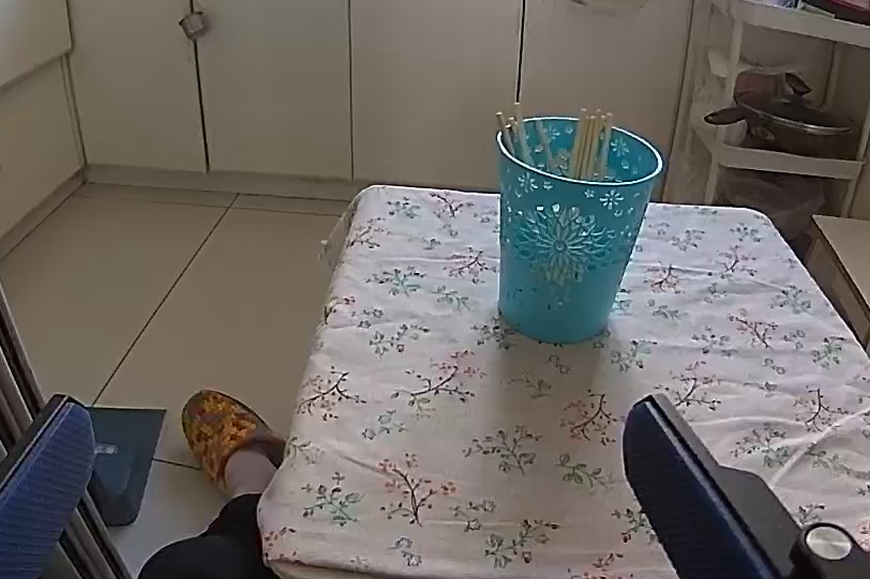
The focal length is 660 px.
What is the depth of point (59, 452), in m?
0.095
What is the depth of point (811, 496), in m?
0.353
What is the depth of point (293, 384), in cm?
110.3
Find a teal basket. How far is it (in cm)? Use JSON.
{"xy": [570, 238], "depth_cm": 47.6}
